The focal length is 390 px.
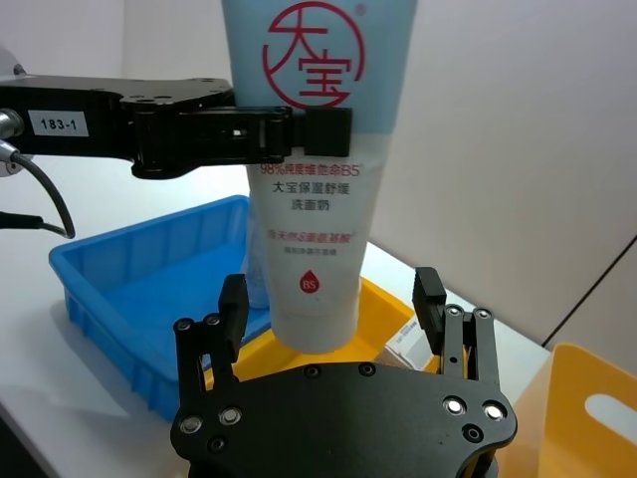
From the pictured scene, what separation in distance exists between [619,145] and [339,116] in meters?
0.433

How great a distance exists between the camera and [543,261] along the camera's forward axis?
520 mm

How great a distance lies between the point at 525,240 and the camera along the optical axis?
525 mm

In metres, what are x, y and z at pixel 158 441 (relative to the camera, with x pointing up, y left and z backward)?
(-0.157, 0.124, -0.299)

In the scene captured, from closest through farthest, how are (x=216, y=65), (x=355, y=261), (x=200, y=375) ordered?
(x=200, y=375) → (x=355, y=261) → (x=216, y=65)

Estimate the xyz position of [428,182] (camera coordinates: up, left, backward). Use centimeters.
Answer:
(8.0, -15.8, -57.2)

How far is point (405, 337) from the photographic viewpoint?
0.321 metres

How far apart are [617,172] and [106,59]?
92.8 cm

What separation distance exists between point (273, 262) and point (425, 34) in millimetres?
453

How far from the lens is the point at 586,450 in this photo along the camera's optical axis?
390mm

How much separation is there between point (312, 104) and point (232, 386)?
104 mm

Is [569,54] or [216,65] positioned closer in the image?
[569,54]

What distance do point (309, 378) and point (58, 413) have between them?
278 millimetres

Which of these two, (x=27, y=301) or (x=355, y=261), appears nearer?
(x=355, y=261)

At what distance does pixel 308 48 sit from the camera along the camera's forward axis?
0.141 metres

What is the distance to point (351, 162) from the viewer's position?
15.9 centimetres

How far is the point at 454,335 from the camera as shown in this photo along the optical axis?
14.6 centimetres

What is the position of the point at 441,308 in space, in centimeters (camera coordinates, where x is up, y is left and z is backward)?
(-2.9, -5.0, -16.0)

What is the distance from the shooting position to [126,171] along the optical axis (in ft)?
1.984

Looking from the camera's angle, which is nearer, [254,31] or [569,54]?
[254,31]

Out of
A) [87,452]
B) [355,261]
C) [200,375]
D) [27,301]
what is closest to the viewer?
[200,375]

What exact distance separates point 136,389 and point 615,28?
580 millimetres

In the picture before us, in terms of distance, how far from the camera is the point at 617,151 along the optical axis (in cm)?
43.0
